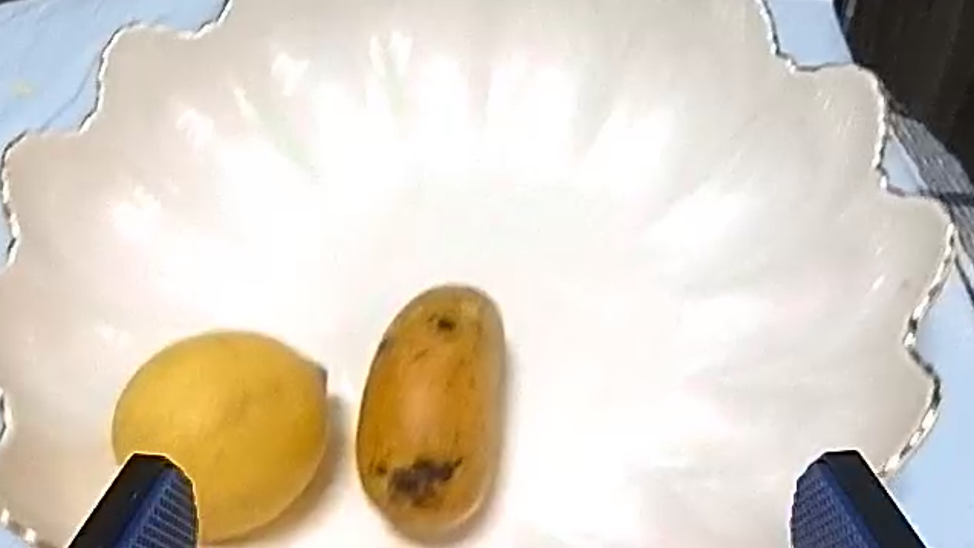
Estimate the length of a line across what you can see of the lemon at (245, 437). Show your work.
Real size ≈ 5.5 cm
Opposite edges: (156, 353), (309, 498)
Apparent size = √((309 − 156)² + (498 − 353)²) = 211 px
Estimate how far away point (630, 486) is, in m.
0.258
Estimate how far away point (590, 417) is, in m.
0.279
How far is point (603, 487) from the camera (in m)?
0.259
